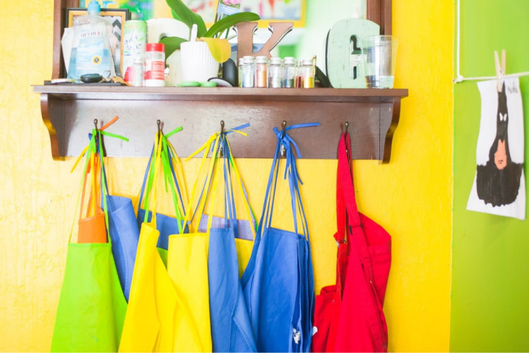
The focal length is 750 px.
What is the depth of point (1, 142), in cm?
147.8
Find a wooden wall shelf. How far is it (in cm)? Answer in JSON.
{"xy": [216, 108], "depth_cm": 149.4}
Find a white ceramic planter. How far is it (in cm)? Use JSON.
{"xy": [198, 62], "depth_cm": 141.5}
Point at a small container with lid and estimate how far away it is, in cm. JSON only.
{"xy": [155, 65], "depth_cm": 139.0}
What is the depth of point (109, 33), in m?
1.442
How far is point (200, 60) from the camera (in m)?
1.414
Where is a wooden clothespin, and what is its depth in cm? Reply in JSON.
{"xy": [499, 69], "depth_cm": 132.7}
